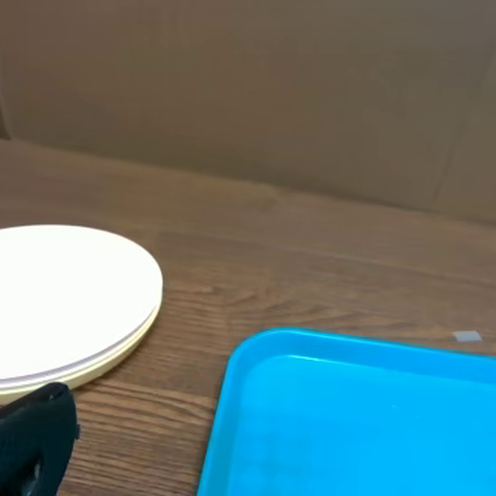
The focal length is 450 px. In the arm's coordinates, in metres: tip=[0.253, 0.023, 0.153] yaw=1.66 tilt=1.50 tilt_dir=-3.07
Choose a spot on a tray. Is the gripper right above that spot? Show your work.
Tray: at (356, 415)
Going straight down, the gripper lands: below the picture
Error right in the picture ≈ 0.072 m
Error up in the picture ≈ 0.138 m
Picture right, in the arm's axes = (cos(yaw), sin(yaw)) = (cos(1.66), sin(1.66)) = (-0.089, 0.996)
Picture up, in the arm's axes = (-sin(yaw), cos(yaw)) = (-0.996, -0.089)
Move = error right × picture right + error up × picture up = 0.072 × (-0.089, 0.996) + 0.138 × (-0.996, -0.089) = (-0.144, 0.059) m
Target = tip + move = (0.253, 0.023) + (-0.144, 0.059) = (0.109, 0.082) m
Distance to move = √((-0.144)² + 0.059²) = 0.156 m
Lined up (within 0.02 m)? 0.156 ≥ 0.02, so no
